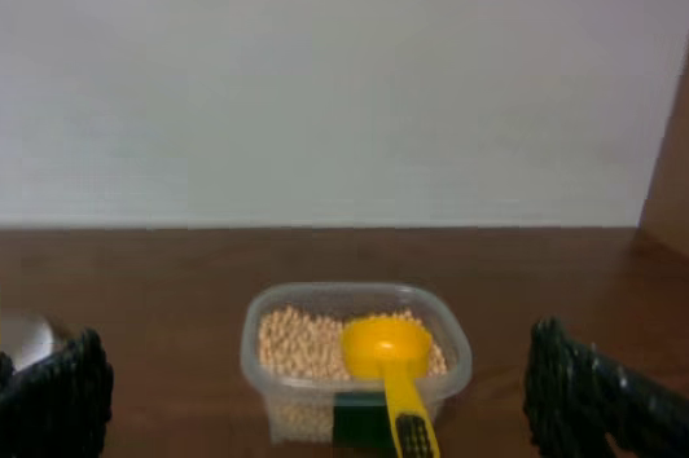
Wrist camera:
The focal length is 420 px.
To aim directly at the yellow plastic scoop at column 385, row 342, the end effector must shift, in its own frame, down.
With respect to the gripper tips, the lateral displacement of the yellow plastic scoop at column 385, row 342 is 5.5 cm right.
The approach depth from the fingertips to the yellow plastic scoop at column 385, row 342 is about 17.2 cm.
